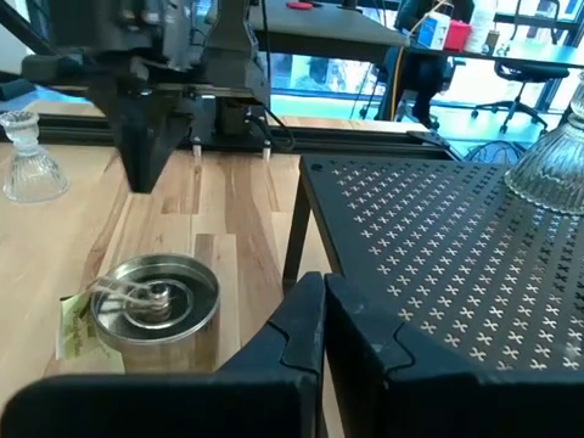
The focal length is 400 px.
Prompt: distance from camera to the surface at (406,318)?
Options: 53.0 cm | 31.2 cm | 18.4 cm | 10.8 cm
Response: 18.4 cm

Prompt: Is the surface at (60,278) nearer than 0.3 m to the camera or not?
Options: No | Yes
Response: No

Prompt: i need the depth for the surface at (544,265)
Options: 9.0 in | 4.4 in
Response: 9.0 in

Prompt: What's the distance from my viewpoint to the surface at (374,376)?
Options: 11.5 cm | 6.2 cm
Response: 6.2 cm

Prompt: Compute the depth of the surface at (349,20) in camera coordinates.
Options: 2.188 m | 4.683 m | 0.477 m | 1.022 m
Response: 1.022 m

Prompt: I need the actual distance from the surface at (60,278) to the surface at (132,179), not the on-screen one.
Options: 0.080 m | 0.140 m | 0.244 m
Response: 0.140 m

